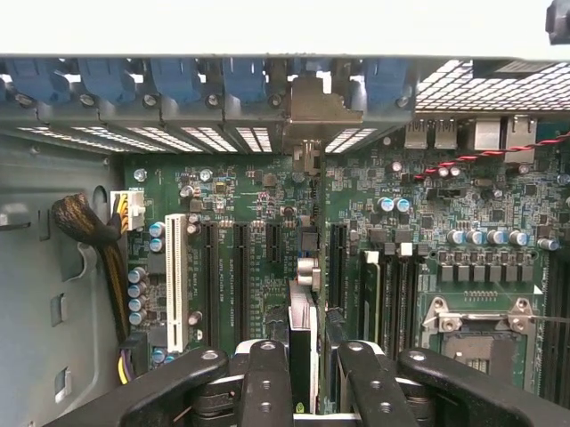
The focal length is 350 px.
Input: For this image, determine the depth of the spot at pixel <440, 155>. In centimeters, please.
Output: around 22.1cm
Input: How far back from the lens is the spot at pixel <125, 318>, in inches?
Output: around 8.8in
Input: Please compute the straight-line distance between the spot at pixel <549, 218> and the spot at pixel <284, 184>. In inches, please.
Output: around 6.9in
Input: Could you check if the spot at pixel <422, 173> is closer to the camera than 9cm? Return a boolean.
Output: false
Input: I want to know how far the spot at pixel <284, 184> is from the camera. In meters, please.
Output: around 0.224m
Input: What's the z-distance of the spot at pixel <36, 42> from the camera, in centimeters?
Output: around 7.1cm
